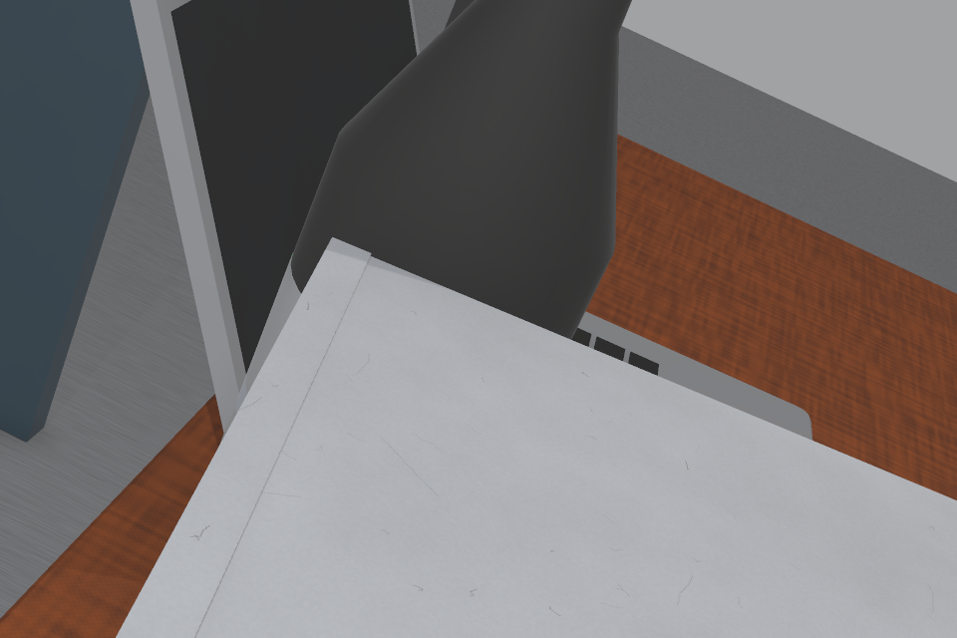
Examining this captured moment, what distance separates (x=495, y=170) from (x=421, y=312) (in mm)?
40

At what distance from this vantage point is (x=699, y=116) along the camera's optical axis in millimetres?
4230

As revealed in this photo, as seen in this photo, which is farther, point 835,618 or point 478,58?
point 478,58

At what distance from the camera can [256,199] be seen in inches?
19.81

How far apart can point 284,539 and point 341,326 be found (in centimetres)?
7.8

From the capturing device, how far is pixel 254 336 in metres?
0.493

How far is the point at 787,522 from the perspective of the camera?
31.0 centimetres

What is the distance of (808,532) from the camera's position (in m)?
0.310

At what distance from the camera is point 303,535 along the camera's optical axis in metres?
0.241

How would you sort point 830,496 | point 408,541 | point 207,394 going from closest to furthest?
1. point 408,541
2. point 830,496
3. point 207,394

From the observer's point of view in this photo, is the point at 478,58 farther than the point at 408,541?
Yes

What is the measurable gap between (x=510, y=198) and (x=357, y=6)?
1.052ft

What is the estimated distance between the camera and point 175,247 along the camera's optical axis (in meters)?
2.315

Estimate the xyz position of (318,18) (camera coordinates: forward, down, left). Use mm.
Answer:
(586, -118, 63)

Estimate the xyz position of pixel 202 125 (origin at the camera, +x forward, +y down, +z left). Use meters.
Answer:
(0.460, -0.060, 0.085)

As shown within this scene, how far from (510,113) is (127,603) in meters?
0.227

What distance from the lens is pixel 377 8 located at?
2.215 feet

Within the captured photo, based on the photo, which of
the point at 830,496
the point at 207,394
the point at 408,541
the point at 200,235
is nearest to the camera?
the point at 408,541

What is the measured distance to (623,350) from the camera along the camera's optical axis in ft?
2.509

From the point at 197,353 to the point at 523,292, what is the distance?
1764 millimetres

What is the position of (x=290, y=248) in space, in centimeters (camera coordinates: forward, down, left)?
(53.5, -2.5, 6.7)

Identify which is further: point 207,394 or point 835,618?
point 207,394

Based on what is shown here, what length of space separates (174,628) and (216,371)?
0.886ft
